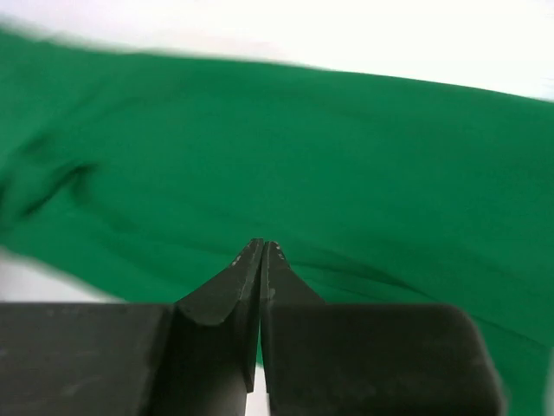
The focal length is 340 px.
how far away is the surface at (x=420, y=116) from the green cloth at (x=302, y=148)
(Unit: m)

0.076 m.

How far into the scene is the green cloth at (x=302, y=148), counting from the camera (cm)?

23.2 cm.

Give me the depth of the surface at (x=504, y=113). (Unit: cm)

18.3 cm.

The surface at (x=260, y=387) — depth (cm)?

27.1 cm.

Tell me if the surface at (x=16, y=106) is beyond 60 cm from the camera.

Nope.

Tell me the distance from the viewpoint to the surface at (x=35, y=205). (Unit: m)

0.361 m.

